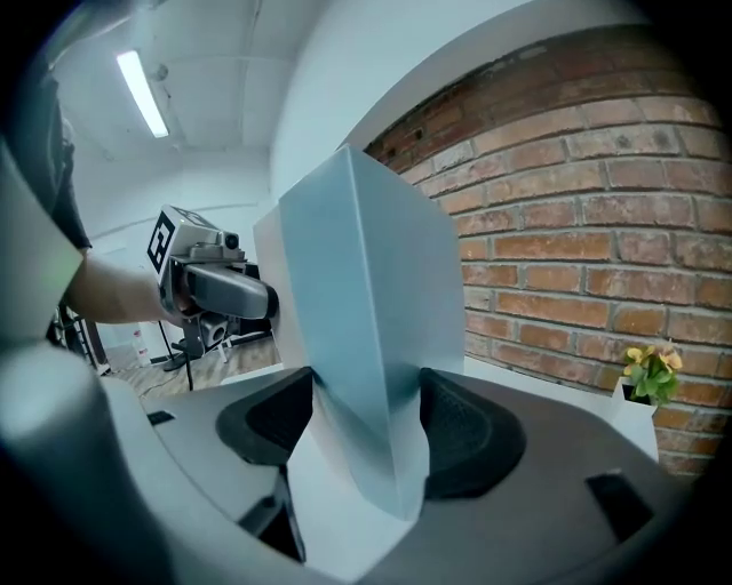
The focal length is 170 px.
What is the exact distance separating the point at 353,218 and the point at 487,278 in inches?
15.42

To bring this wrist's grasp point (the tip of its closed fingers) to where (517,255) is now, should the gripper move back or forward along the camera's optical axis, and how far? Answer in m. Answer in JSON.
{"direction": "forward", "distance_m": 0.171}

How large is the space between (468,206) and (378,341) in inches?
16.37

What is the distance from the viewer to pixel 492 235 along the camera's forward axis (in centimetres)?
31.4

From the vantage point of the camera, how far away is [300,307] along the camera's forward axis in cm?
8.8

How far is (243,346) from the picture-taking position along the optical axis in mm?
2234

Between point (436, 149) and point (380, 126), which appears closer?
point (436, 149)

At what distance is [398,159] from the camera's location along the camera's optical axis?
47.5cm

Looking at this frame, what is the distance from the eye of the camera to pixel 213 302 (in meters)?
0.100

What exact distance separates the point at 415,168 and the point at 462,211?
202 mm

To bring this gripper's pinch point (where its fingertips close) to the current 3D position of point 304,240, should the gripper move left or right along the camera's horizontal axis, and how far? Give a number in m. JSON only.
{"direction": "left", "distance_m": 0.022}

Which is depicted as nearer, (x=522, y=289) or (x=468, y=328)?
(x=522, y=289)

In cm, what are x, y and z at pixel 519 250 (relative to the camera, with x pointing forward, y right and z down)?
(27.2, 30.2, -7.2)

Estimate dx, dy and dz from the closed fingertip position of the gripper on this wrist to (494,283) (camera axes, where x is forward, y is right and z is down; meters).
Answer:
(0.221, 0.286, -0.061)

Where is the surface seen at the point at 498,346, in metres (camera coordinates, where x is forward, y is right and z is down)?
(0.335, 0.306, 0.139)

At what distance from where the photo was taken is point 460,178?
340mm

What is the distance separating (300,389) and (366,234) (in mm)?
77

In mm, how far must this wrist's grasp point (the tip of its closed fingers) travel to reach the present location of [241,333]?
175

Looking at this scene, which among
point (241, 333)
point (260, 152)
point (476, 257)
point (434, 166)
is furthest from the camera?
point (260, 152)

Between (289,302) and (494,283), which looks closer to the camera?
(289,302)

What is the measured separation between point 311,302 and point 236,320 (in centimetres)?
17.4

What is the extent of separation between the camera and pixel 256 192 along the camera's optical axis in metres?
2.241

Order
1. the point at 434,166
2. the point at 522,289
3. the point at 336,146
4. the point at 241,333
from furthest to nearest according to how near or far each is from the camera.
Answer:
1. the point at 336,146
2. the point at 434,166
3. the point at 522,289
4. the point at 241,333

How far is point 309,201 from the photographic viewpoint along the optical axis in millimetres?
72

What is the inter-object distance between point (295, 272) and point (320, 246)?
24 mm

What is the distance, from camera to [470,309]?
386mm

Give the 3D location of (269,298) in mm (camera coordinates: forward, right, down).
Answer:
(103, -63, 7)
